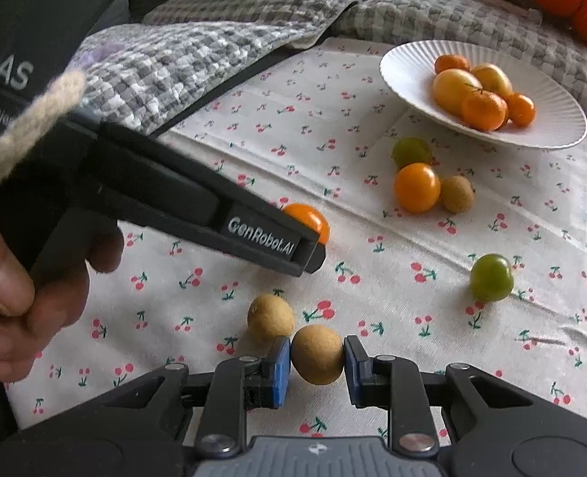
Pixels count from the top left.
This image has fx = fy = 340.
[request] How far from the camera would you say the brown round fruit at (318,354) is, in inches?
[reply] Roughly 5.0 in.
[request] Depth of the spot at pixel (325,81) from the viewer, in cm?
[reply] Somewhere near 35.2 cm.
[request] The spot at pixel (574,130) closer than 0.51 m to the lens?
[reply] Yes.
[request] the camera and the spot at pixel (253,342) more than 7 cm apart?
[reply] Yes.
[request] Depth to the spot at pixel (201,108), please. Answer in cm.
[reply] I'd estimate 35.0 cm.
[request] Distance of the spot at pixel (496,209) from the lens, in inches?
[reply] It's 8.5 in away.
